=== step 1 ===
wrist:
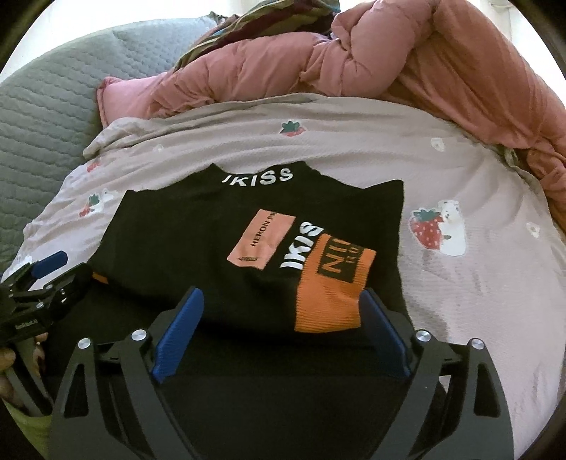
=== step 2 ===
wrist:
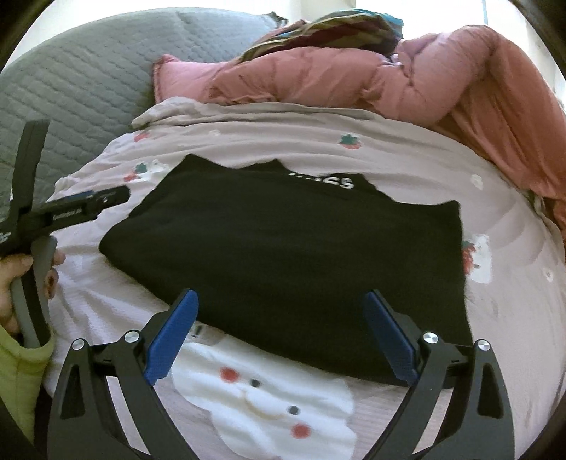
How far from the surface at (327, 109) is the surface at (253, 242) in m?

I'd say 0.402 m.

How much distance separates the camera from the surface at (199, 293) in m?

Looks like 0.169 m.

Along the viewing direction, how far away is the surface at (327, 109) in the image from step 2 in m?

Roughly 0.442 m from the viewpoint.

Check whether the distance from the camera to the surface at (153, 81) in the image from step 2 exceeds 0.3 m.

Yes

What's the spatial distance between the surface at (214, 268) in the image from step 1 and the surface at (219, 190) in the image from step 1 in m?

That's roughly 0.124 m.

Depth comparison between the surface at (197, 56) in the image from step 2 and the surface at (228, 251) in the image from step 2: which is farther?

My answer is the surface at (197, 56) in the image from step 2.

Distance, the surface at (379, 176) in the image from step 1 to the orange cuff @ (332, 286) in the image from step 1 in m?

Roughly 0.182 m.

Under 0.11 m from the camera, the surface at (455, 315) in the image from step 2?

No

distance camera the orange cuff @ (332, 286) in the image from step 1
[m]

Estimated at 0.158 m.

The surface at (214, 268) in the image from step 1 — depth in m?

0.181 m or so.

